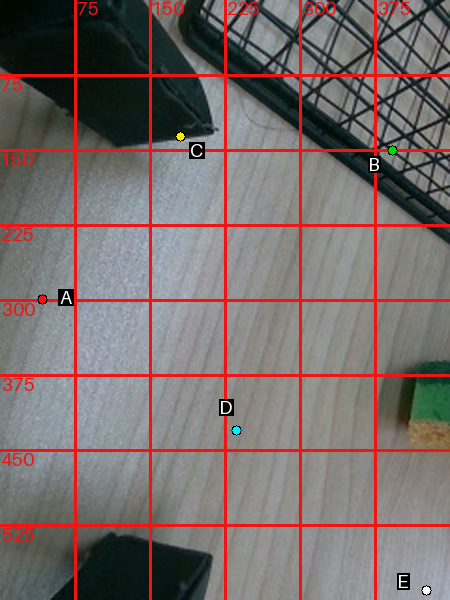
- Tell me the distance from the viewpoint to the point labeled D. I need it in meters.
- about 0.108 m
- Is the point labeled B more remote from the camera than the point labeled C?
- yes
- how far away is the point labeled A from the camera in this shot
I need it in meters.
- about 0.087 m
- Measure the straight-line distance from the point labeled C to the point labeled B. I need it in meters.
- about 0.086 m
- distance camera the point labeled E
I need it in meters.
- about 0.142 m
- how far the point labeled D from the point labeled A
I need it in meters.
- about 0.059 m
